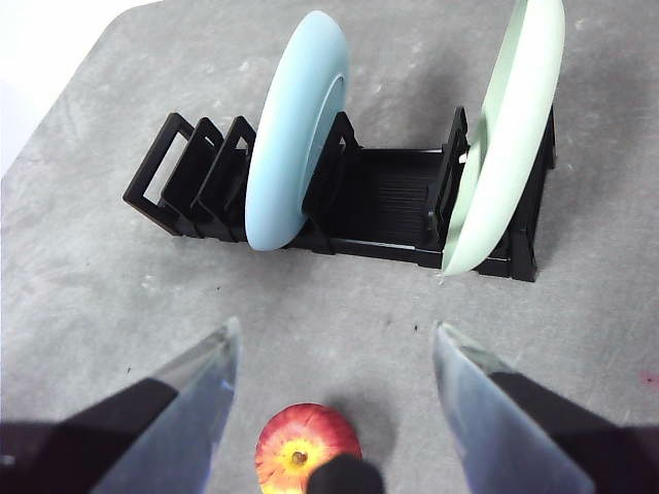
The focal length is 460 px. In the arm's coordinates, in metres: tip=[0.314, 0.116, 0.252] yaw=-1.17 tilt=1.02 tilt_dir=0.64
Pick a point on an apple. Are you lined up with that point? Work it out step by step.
Apple: at (300, 448)
Spot straight below the gripper: (459, 471)
Error right in the image ≈ -0.096 m
Error up in the image ≈ 0.011 m
Image right, in the arm's axes = (cos(yaw), sin(yaw)) = (cos(-1.17), sin(-1.17)) = (0.390, -0.921)
Image up, in the arm's axes = (-sin(yaw), cos(yaw)) = (0.921, 0.390)
Move = error right * image right + error up * image up = -0.096 * (0.390, -0.921) + 0.011 * (0.921, 0.390) = (-0.027, 0.093) m
Goal = tip + move = (0.314, 0.116) + (-0.027, 0.093) = (0.287, 0.209) m
Distance to move = sqrt((-0.027)^2 + 0.093^2) = 0.097 m
Lined up (within 0.02 m)? 0.097 >= 0.02, so no
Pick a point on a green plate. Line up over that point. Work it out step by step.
Green plate: at (510, 135)
Spot straight below the gripper: (459, 471)
Error right in the image ≈ 0.068 m
Error up in the image ≈ 0.121 m
Image right, in the arm's axes = (cos(yaw), sin(yaw)) = (cos(-1.17), sin(-1.17)) = (0.390, -0.921)
Image up, in the arm's axes = (-sin(yaw), cos(yaw)) = (0.921, 0.390)
Move = error right * image right + error up * image up = 0.068 * (0.390, -0.921) + 0.121 * (0.921, 0.390) = (0.138, -0.015) m
Goal = tip + move = (0.314, 0.116) + (0.138, -0.015) = (0.452, 0.101) m
Distance to move = sqrt(0.138^2 + (-0.015)^2) = 0.139 m
Lined up to begin with (within 0.02 m)? 0.139 >= 0.02, so no
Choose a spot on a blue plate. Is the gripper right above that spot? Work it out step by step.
Blue plate: at (293, 154)
Spot straight below the gripper: (459, 471)
Error right in the image ≈ -0.063 m
Error up in the image ≈ 0.175 m
Image right, in the arm's axes = (cos(yaw), sin(yaw)) = (cos(-1.17), sin(-1.17)) = (0.390, -0.921)
Image up, in the arm's axes = (-sin(yaw), cos(yaw)) = (0.921, 0.390)
Move = error right * image right + error up * image up = -0.063 * (0.390, -0.921) + 0.175 * (0.921, 0.390) = (0.137, 0.126) m
Goal = tip + move = (0.314, 0.116) + (0.137, 0.126) = (0.451, 0.242) m
Distance to move = sqrt(0.137^2 + 0.126^2) = 0.186 m
Lined up (within 0.02 m)? 0.186 >= 0.02, so no
